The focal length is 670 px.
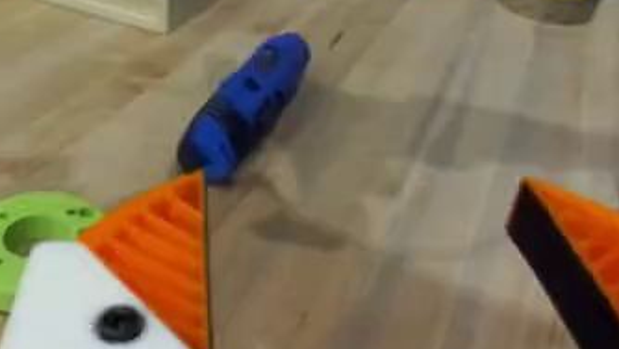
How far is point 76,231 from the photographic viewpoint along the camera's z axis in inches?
14.97

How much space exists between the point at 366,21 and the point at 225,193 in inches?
14.21

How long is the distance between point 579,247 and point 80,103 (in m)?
0.46

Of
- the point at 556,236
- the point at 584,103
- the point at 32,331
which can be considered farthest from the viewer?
the point at 584,103

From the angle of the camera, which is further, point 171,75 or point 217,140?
point 171,75

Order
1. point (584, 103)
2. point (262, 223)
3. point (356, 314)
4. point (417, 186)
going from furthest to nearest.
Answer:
point (584, 103), point (417, 186), point (262, 223), point (356, 314)

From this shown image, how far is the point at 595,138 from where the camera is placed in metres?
0.60

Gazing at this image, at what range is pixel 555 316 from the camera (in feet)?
1.37

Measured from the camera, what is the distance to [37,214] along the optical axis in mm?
386

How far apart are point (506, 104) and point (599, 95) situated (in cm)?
10.0

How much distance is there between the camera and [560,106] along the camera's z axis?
64.1 cm

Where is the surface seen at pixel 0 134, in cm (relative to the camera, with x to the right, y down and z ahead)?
(-23.2, -3.0, 48.0)

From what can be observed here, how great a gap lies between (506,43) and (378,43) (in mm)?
141

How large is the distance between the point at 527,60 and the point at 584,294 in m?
0.61

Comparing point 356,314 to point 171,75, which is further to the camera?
point 171,75

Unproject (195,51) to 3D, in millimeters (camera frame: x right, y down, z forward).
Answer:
(-110, -119, 638)

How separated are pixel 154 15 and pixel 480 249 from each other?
38.9 cm

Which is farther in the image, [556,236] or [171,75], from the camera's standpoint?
[171,75]

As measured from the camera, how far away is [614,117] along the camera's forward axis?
0.64 m

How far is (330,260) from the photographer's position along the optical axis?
0.43 metres

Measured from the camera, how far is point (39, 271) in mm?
119

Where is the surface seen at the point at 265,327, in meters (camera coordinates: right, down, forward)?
(-0.025, 0.083, 0.373)

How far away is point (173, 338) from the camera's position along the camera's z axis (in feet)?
0.36
